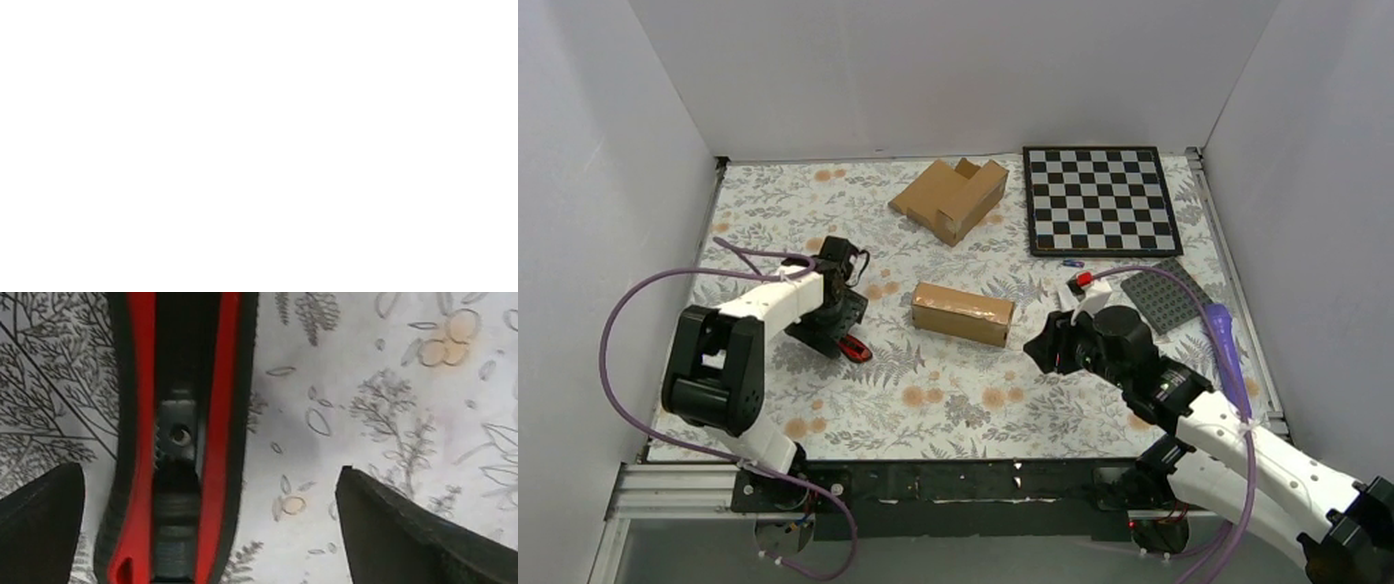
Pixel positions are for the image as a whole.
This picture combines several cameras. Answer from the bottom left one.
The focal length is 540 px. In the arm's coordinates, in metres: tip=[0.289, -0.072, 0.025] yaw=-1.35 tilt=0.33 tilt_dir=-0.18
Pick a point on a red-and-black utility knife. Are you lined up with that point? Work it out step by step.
Red-and-black utility knife: pixel (182, 355)
Spot straight below the gripper: (209, 481)
Gap right in the image: about -0.007 m
Gap up in the image: about 0.043 m
Image right, in the arm's axes = (cos(yaw), sin(yaw)) = (cos(-1.35), sin(-1.35)) = (0.219, -0.976)
Image up, in the arm's axes = (-sin(yaw), cos(yaw)) = (0.976, 0.219)
Move = gap right * image right + gap up * image up = -0.007 * (0.219, -0.976) + 0.043 * (0.976, 0.219) = (0.040, 0.016) m
Target = tip + move = (0.289, -0.072) + (0.040, 0.016) = (0.329, -0.056) m
Distance to move = sqrt(0.040^2 + 0.016^2) = 0.043 m
Lined up (within 0.02 m)? 0.043 >= 0.02, so no
